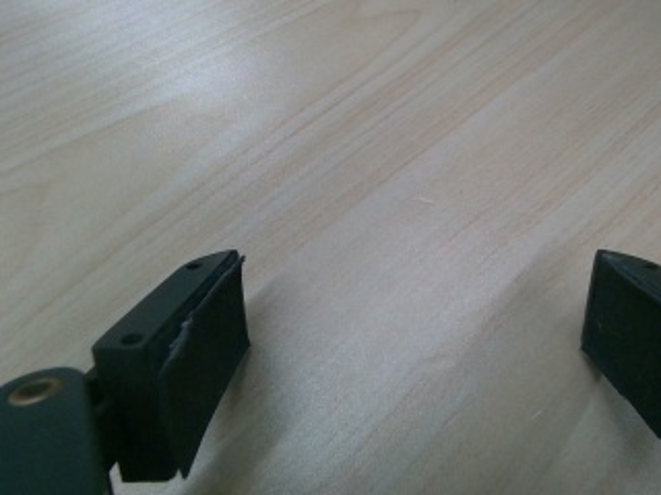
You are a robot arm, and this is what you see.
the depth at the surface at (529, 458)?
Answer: 3.8 inches.
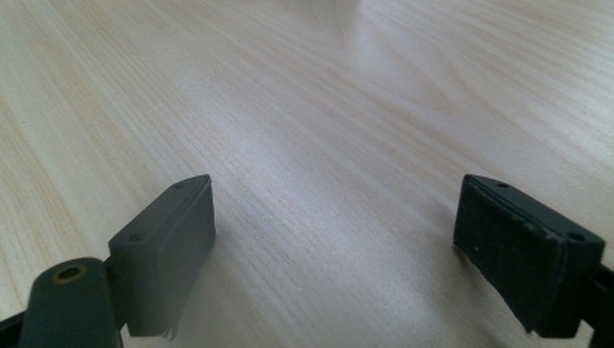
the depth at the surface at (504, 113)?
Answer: 5.1 inches.
